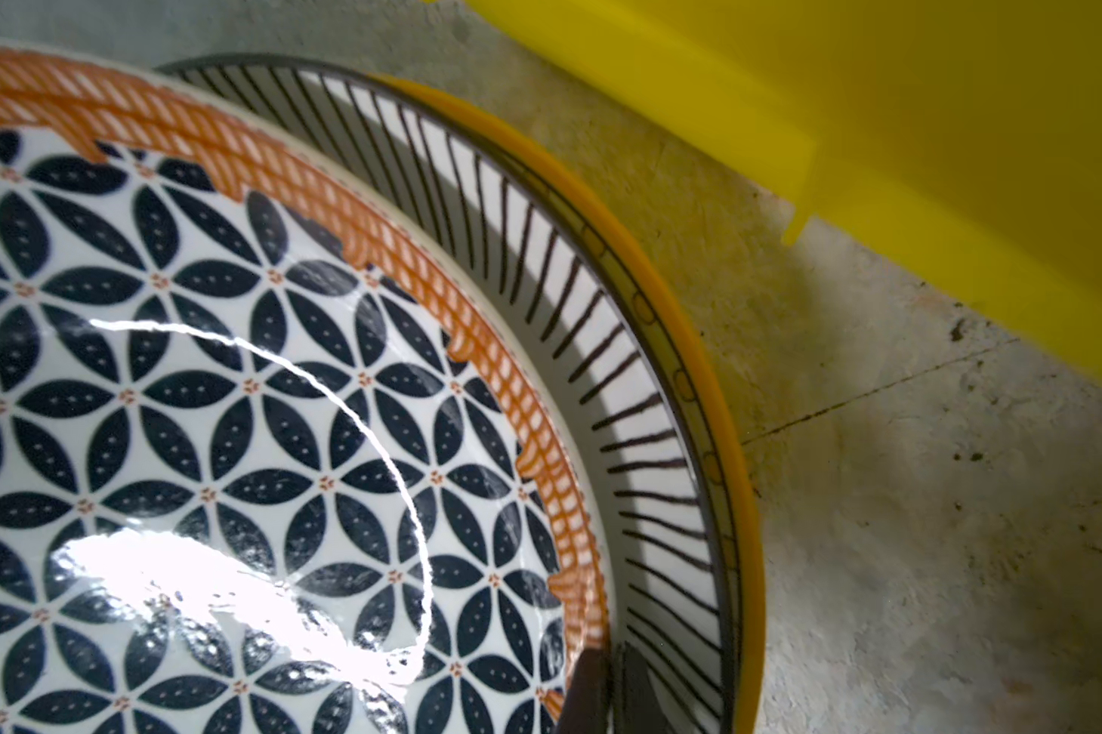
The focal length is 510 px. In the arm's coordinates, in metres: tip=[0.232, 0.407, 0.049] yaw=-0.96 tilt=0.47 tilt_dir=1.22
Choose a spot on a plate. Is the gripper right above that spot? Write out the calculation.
Plate: pixel (230, 522)
Going straight down, the gripper lands at: (646, 575)
Error right in the picture ~ -0.098 m
Error up in the picture ~ 0.016 m
Picture right, in the arm's axes = (cos(yaw), sin(yaw)) = (cos(-0.96), sin(-0.96)) = (0.574, -0.819)
Picture up, in the arm's axes = (-sin(yaw), cos(yaw)) = (0.819, 0.574)
Move = error right * picture right + error up * picture up = -0.098 * (0.574, -0.819) + 0.016 * (0.819, 0.574) = (-0.043, 0.089) m
Target = tip + move = (0.232, 0.407) + (-0.043, 0.089) = (0.189, 0.496) m
Distance to move = sqrt((-0.043)**2 + 0.089**2) = 0.099 m
Lined up (within 0.02 m)? 0.099 >= 0.02, so no
